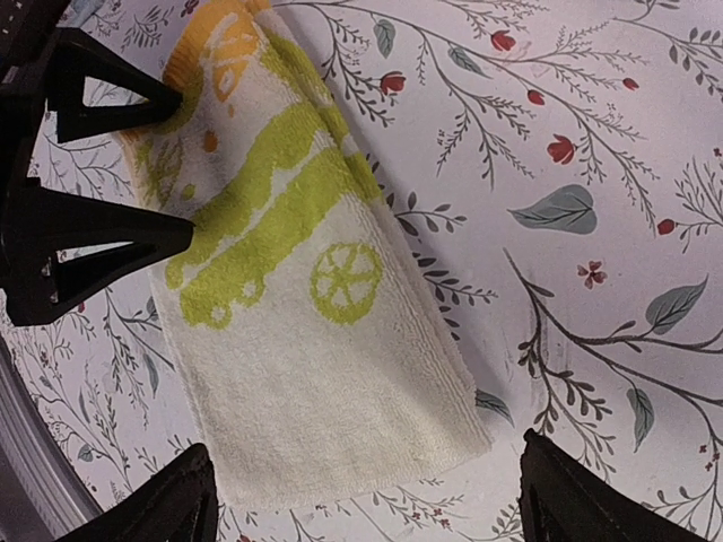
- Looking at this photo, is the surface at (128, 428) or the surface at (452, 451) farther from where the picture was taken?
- the surface at (128, 428)
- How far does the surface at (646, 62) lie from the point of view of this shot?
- 11.8 cm
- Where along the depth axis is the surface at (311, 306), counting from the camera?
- 14.9 cm
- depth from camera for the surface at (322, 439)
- 14.5 cm
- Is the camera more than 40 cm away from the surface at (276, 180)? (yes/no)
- no
